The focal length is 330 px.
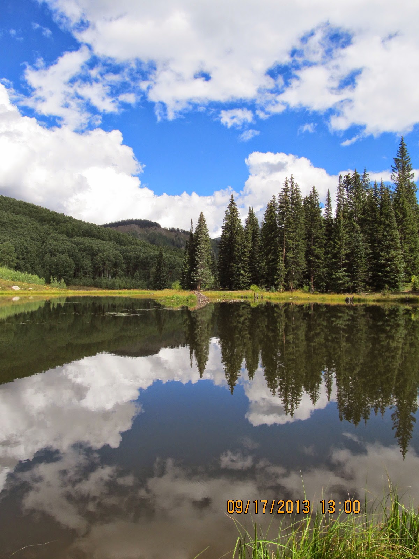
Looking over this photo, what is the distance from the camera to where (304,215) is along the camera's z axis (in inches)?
2736

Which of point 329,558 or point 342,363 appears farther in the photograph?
point 342,363

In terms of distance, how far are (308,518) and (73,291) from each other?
83.2 meters

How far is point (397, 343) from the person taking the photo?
15133 mm

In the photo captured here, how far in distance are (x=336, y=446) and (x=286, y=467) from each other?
1263 millimetres

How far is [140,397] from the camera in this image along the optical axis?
28.0ft

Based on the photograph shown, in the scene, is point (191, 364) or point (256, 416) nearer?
point (256, 416)

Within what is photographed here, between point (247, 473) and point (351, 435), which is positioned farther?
point (351, 435)

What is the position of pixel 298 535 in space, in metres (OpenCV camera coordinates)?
(1.03, 2.94, 3.76)

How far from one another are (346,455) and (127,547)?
3774 mm

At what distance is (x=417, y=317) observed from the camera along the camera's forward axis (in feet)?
87.9

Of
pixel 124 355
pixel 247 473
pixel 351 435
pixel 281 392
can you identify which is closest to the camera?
pixel 247 473

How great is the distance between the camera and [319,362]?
11.7 meters

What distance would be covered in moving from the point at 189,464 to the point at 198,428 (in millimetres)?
1400

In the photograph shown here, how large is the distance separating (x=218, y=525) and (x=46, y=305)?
42.8 meters

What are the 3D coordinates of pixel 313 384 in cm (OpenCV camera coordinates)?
(295, 298, 927)

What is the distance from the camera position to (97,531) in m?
3.81

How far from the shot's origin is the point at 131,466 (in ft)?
17.1

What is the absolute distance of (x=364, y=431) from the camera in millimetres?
6500

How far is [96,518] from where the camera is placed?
4.04 metres

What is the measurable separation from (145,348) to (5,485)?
10.3 metres

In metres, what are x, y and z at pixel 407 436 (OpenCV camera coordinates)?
(3.83, 3.04, 6.32)

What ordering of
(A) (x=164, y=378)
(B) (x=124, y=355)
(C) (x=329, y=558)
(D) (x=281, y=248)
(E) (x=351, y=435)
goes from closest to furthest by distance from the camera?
(C) (x=329, y=558), (E) (x=351, y=435), (A) (x=164, y=378), (B) (x=124, y=355), (D) (x=281, y=248)
